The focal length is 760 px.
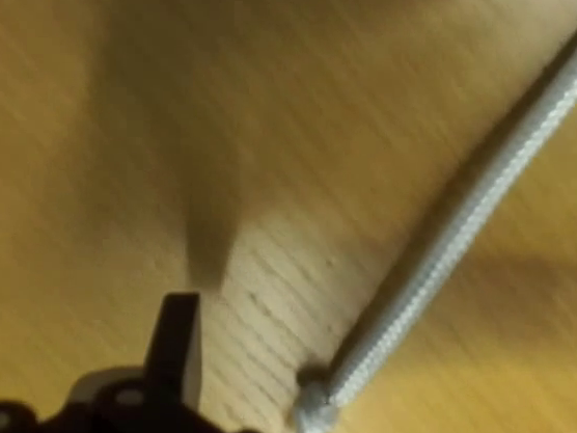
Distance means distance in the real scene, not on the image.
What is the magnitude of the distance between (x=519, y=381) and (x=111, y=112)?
0.115m

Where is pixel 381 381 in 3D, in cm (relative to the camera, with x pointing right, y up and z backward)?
(2.3, -4.1, -18.9)

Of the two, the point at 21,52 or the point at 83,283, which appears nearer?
the point at 21,52

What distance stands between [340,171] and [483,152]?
31 mm

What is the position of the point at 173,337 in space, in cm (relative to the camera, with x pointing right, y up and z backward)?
(-2.0, -2.1, -13.4)

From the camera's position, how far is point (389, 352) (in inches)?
7.27

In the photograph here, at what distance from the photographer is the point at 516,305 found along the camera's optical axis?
0.588 ft

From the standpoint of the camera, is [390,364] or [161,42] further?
[390,364]

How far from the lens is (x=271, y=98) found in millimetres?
163

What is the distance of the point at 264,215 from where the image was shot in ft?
0.570

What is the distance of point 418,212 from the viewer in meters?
0.172

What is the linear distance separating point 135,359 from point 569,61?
0.121 meters

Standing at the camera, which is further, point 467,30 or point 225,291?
point 225,291

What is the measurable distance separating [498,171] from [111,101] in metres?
0.085

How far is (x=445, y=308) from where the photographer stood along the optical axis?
180 millimetres

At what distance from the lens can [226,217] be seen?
6.86 inches

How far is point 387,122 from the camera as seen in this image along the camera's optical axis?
0.540ft
